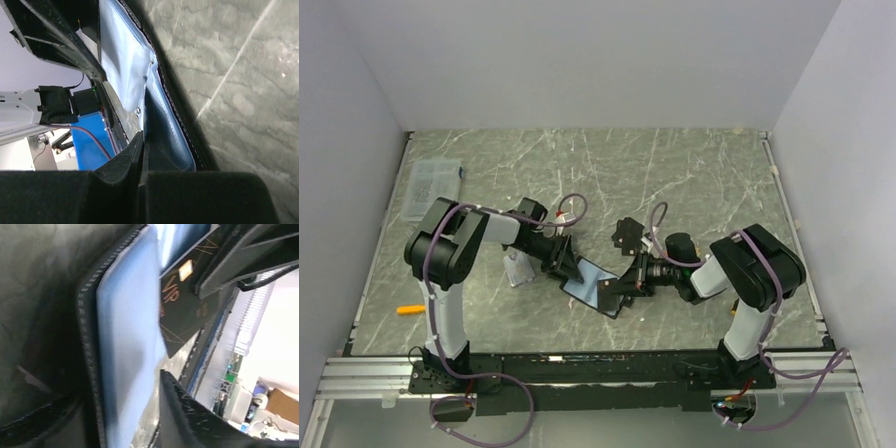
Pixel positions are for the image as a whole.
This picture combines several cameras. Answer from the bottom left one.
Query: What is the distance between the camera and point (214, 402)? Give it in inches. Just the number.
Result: 34.9
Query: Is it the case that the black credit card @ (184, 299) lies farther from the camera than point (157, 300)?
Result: Yes
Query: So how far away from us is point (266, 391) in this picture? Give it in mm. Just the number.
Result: 2482
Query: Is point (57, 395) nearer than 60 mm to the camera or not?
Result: No
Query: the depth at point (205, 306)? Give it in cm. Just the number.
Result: 21.8
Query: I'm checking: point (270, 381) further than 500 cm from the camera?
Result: No
